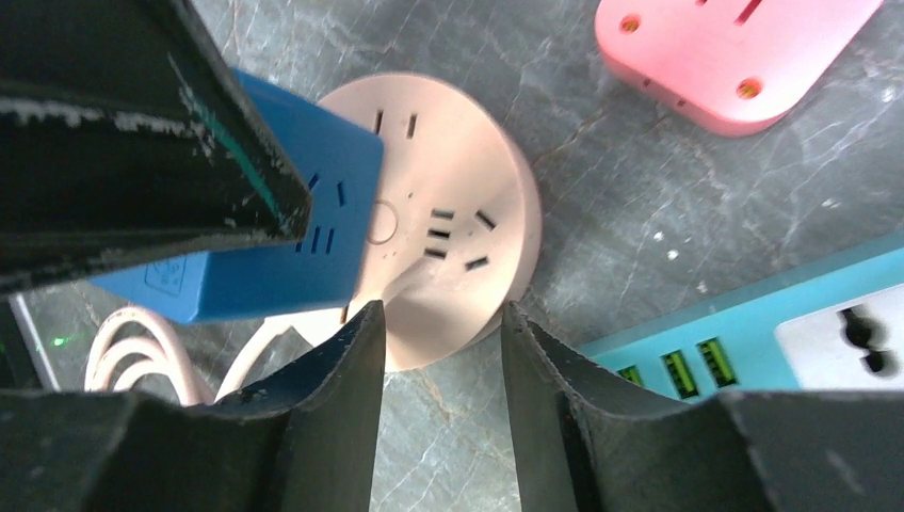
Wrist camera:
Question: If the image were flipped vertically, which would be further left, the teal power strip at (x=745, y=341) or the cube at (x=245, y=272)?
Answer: the cube

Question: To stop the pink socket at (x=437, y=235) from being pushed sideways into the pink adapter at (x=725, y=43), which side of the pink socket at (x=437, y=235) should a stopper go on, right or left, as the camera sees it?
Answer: right

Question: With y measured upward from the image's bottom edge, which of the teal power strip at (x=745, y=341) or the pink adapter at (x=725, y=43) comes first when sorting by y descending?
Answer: the pink adapter

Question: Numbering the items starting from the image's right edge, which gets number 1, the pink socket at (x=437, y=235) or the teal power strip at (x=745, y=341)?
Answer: the teal power strip

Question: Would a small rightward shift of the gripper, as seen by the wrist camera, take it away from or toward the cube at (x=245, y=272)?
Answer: away from

